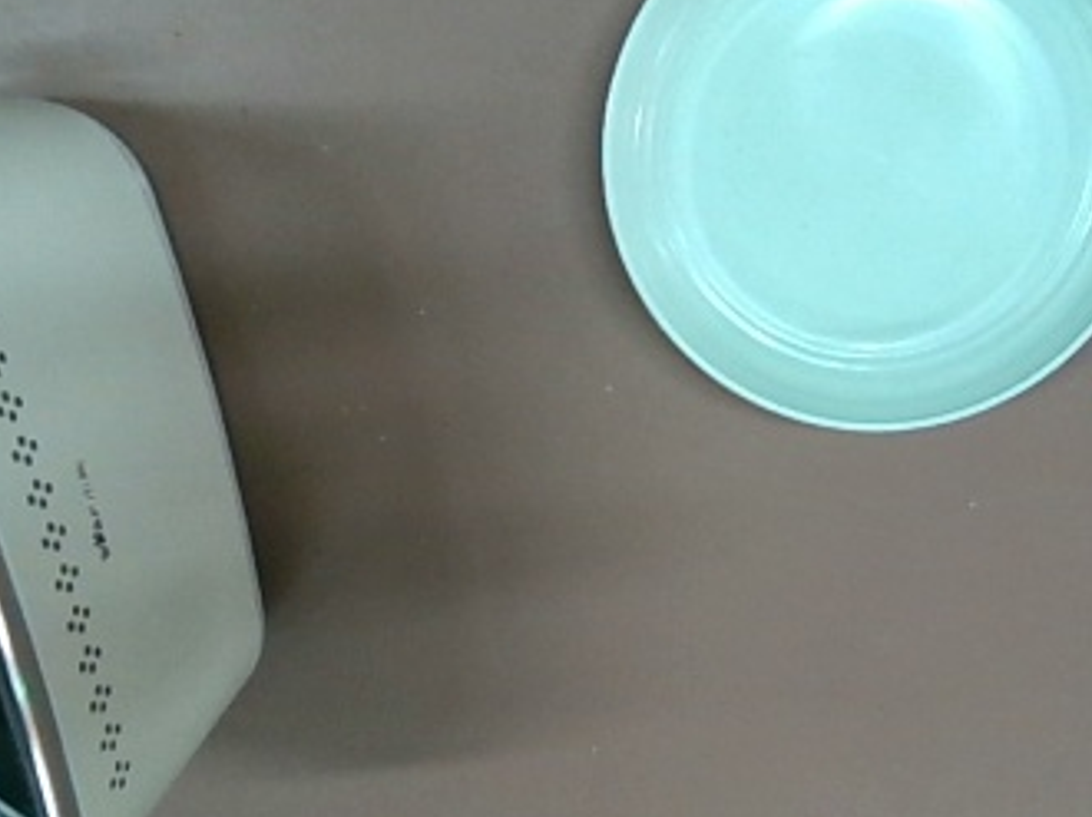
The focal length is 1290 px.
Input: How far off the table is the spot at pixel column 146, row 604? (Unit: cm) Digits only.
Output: 10.9
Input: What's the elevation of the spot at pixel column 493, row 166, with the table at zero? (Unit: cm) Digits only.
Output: 0.0
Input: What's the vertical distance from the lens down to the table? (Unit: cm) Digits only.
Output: 48.4
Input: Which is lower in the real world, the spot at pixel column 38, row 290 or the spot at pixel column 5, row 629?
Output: spot at pixel column 38, row 290
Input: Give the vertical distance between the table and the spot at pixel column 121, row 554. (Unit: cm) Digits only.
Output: 11.7
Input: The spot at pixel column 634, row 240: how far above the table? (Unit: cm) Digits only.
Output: 1.8
